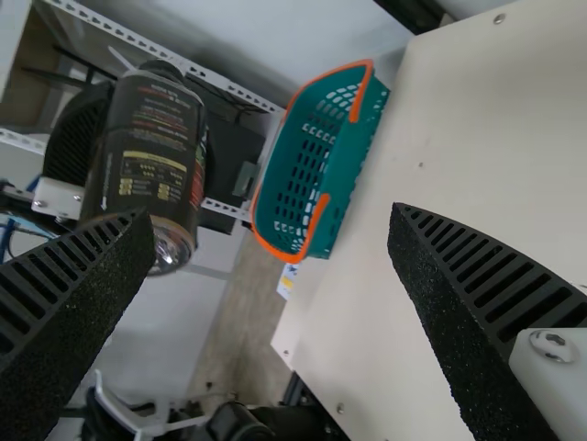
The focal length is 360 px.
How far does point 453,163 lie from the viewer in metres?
0.454

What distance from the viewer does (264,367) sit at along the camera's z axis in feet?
6.737

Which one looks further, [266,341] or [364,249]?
[266,341]

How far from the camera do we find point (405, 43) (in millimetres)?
715

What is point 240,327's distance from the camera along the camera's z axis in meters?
2.438

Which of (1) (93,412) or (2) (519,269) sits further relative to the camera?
(1) (93,412)

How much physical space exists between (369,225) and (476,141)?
191 millimetres

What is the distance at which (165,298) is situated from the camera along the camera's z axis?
2663mm

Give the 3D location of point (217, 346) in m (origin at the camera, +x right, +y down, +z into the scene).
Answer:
(-0.571, 0.945, 2.682)

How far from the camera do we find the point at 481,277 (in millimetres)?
79

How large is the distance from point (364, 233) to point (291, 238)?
0.850 ft

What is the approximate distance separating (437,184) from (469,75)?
5.93 inches

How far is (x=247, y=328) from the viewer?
2360mm

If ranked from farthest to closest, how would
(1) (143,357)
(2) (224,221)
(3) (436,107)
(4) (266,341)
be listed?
1. (1) (143,357)
2. (4) (266,341)
3. (2) (224,221)
4. (3) (436,107)

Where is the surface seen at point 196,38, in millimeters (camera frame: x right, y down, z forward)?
(-303, -565, 1110)

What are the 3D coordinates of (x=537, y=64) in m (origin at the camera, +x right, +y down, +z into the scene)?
(0.270, -0.172, 0.394)

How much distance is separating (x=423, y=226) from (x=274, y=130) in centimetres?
117.8

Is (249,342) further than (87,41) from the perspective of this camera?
Yes

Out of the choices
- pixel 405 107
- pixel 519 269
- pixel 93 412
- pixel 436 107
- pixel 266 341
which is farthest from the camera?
pixel 266 341

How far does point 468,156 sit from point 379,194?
14.9 cm

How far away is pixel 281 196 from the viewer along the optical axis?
2.660 feet

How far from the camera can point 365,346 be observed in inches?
19.38

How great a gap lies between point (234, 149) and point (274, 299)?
119.4cm
